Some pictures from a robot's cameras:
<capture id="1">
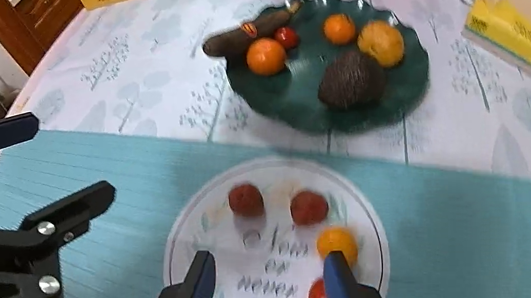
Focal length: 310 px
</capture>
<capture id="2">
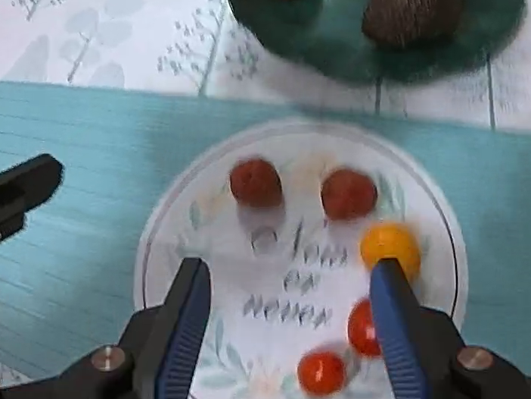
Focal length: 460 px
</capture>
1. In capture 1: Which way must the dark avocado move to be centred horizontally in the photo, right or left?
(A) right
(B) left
(B) left
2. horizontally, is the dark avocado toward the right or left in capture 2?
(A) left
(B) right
(B) right
